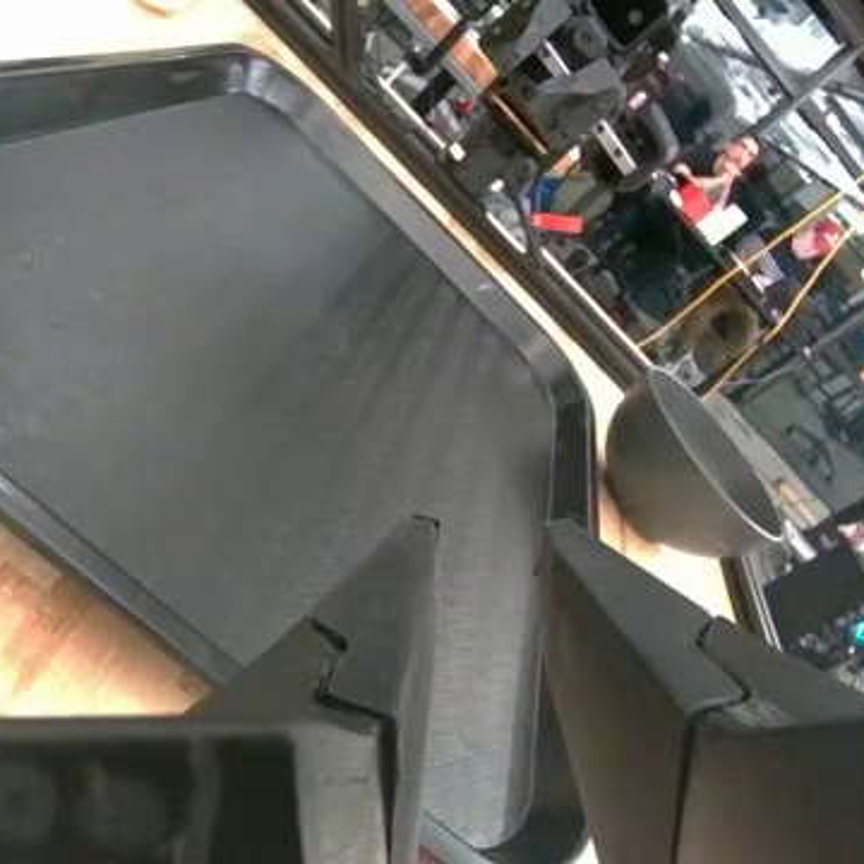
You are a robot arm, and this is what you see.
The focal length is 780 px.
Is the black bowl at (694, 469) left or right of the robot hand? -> Right
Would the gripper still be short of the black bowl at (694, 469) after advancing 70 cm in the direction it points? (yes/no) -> No
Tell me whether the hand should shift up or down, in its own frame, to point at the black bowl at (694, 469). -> Down
